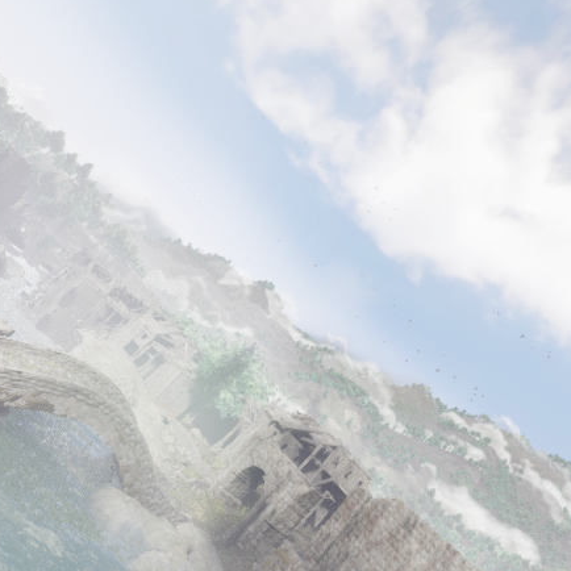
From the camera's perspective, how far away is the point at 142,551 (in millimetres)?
22595

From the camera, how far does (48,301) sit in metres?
71.0

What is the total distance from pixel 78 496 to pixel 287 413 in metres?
28.0

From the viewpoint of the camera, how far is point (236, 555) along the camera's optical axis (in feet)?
88.8

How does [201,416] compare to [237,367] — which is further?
[201,416]

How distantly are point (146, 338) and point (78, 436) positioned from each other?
38591 millimetres

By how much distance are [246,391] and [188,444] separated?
1148cm

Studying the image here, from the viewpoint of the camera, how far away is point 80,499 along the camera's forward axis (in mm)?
23027

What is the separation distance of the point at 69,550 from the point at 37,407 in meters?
6.75

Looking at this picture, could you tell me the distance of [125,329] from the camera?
68.8 metres

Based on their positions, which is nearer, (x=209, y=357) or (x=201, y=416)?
(x=209, y=357)

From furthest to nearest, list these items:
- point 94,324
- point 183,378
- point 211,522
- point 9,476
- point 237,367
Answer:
point 94,324 → point 183,378 → point 237,367 → point 211,522 → point 9,476

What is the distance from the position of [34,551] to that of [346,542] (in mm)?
17408

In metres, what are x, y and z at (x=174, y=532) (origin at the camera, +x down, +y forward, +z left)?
(14.63, 24.37, 6.51)

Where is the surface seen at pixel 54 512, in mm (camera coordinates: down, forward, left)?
(11077, 20421, 11136)

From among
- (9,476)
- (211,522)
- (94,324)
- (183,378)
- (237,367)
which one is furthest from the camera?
(94,324)

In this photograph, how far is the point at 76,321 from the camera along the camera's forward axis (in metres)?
71.9

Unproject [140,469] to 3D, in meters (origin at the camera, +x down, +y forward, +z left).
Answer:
(10.85, 24.56, 8.47)

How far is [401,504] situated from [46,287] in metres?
72.2

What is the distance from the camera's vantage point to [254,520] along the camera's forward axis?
29678 mm

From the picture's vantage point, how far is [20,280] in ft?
207

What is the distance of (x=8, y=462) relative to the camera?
68.9 ft
